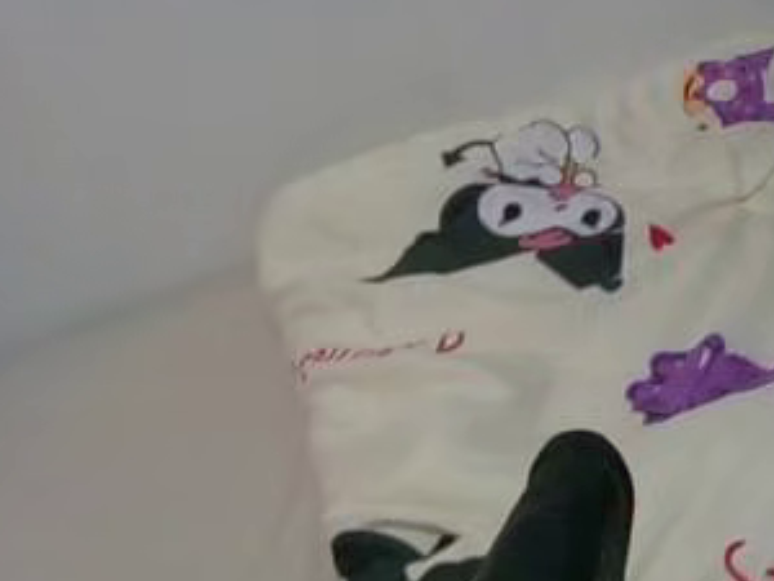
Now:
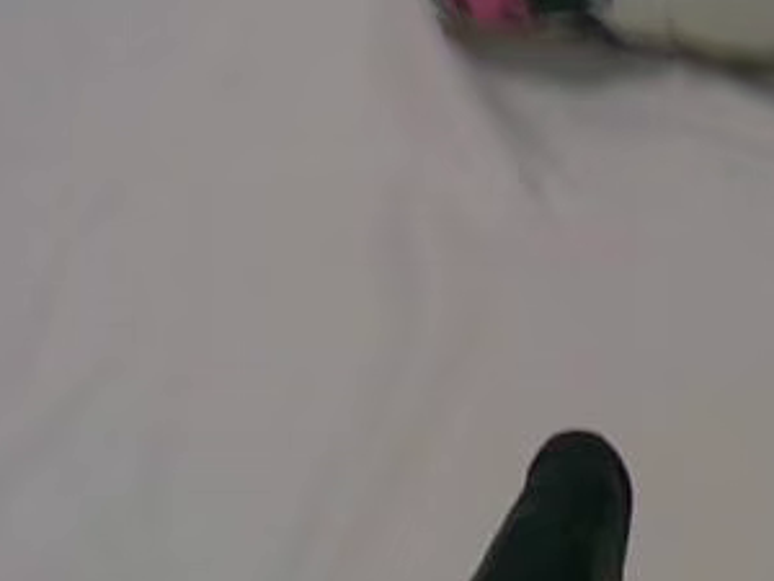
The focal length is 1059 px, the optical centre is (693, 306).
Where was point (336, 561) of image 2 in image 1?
out of view
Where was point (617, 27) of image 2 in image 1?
out of view
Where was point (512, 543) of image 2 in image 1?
on the gripper
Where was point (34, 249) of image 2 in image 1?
out of view
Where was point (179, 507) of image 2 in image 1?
out of view
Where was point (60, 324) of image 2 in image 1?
out of view
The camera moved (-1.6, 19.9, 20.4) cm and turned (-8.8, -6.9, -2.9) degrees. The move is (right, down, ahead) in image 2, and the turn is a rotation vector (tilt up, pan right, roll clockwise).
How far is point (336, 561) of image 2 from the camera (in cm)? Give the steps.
In image 1: out of view, so can't triangulate
Depth by eye: about 27.6 cm
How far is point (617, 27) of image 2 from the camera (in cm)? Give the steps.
In image 1: out of view, so can't triangulate
Depth by eye: about 38.9 cm
